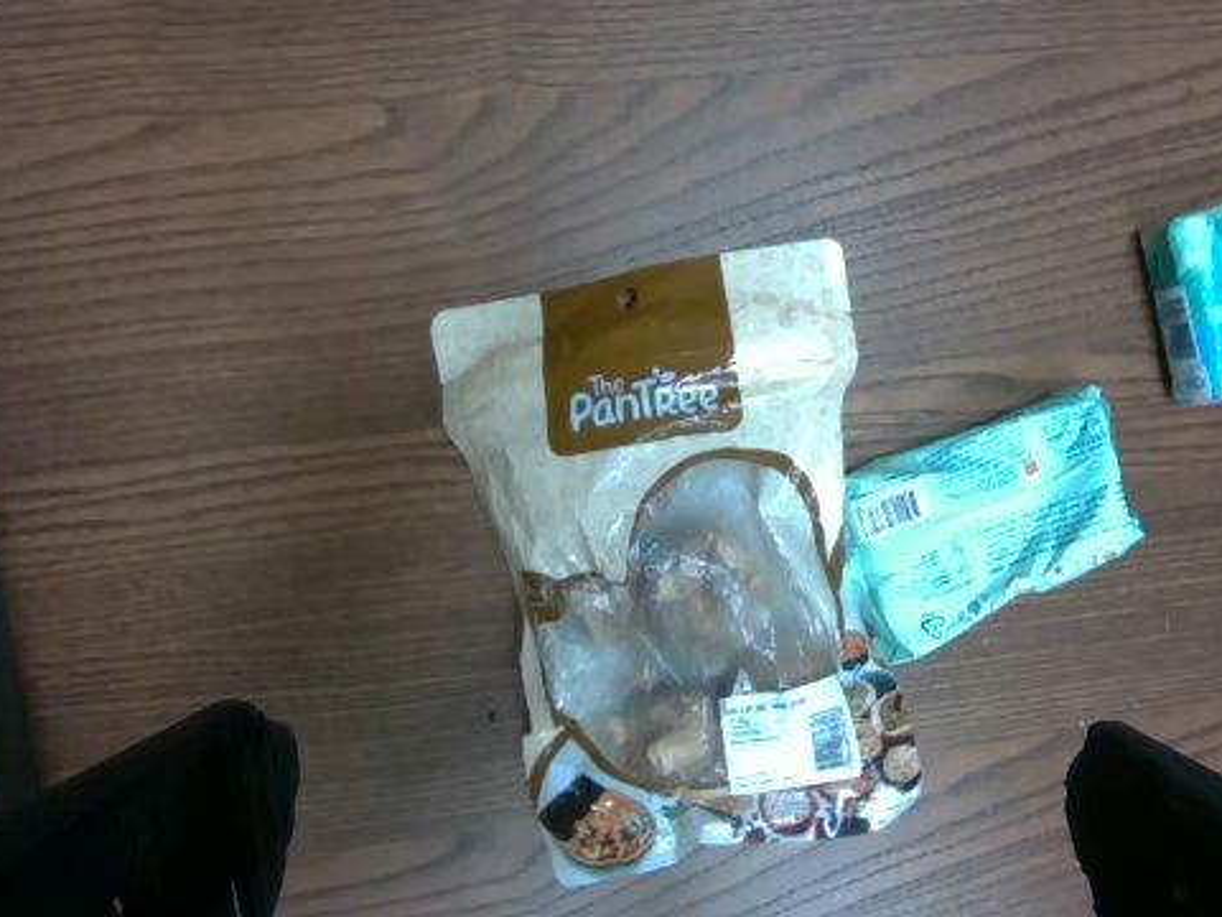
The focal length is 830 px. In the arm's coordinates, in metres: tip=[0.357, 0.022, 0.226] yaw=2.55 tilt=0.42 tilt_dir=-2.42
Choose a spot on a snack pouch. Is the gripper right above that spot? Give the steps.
Snack pouch: at (642, 385)
Spot straight below the gripper: (612, 527)
Offset right in the image ≈ 0.010 m
Offset up in the image ≈ 0.049 m
Image right, in the arm's axes = (cos(yaw), sin(yaw)) = (cos(2.55), sin(2.55)) = (-0.830, 0.558)
Image up, in the arm's axes = (-sin(yaw), cos(yaw)) = (-0.558, -0.830)
Move = offset right * image right + offset up * image up = 0.010 * (-0.830, 0.558) + 0.049 * (-0.558, -0.830) = (-0.036, -0.035) m
New position = tip + move = (0.357, 0.022) + (-0.036, -0.035) = (0.321, -0.013) m
Length of the move = sqrt((-0.036)^2 + (-0.035)^2) = 0.050 m
Lined up (within 0.02 m)? 0.050 >= 0.02, so no
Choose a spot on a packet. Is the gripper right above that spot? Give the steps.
Packet: at (989, 513)
Spot straight below the gripper: (612, 527)
Offset right in the image ≈ 0.146 m
Offset up in the image ≈ 0.003 m
Image right, in the arm's axes = (cos(yaw), sin(yaw)) = (cos(2.55), sin(2.55)) = (-0.830, 0.558)
Image up, in the arm's axes = (-sin(yaw), cos(yaw)) = (-0.558, -0.830)
Move = offset right * image right + offset up * image up = 0.146 * (-0.830, 0.558) + 0.003 * (-0.558, -0.830) = (-0.123, 0.079) m
New position = tip + move = (0.357, 0.022) + (-0.123, 0.079) = (0.234, 0.101) m
Length of the move = sqrt((-0.123)^2 + 0.079^2) = 0.146 m
Lined up (within 0.02 m)? 0.146 >= 0.02, so no
